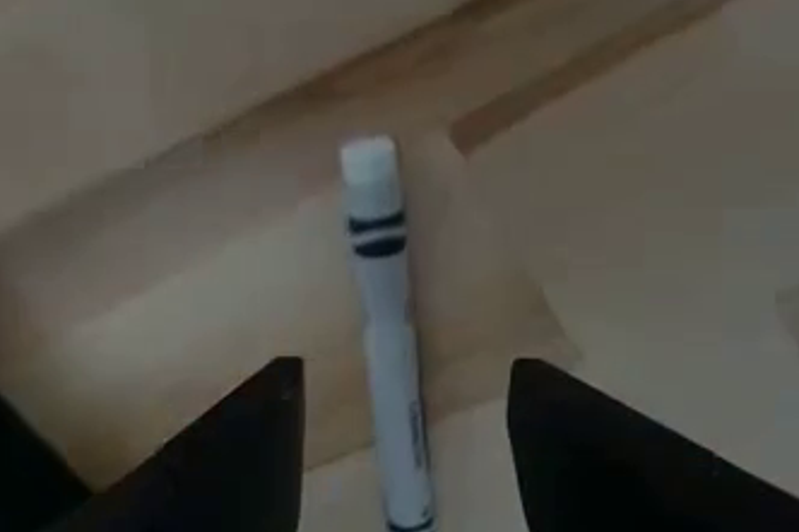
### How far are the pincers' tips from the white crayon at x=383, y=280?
The white crayon at x=383, y=280 is 2.3 centimetres away.

